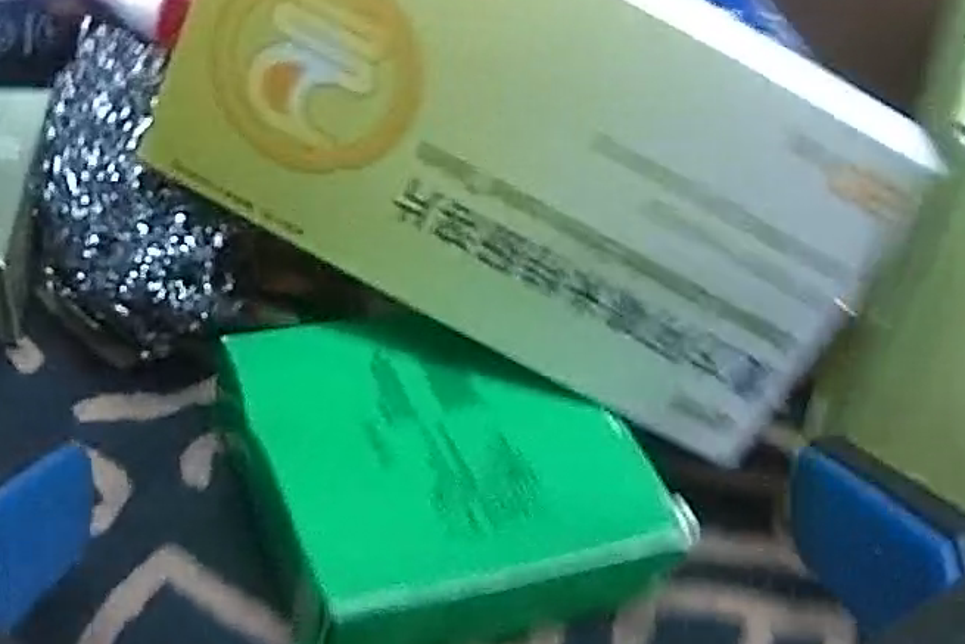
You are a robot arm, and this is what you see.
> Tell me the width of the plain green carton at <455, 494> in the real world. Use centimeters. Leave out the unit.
6.2
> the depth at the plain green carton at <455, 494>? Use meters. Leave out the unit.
0.163
